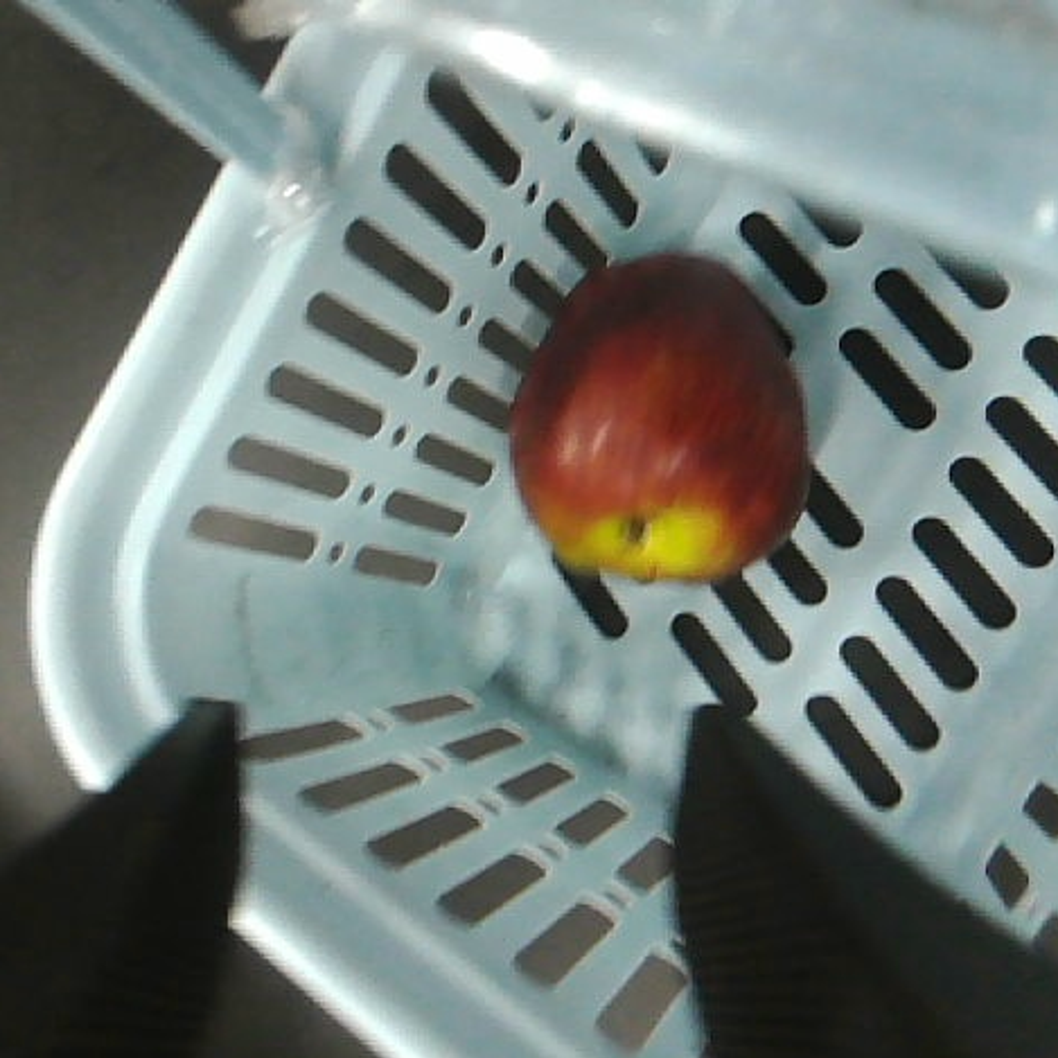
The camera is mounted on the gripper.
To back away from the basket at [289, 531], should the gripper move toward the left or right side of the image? Right
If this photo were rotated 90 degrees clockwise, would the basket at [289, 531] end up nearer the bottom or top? Top
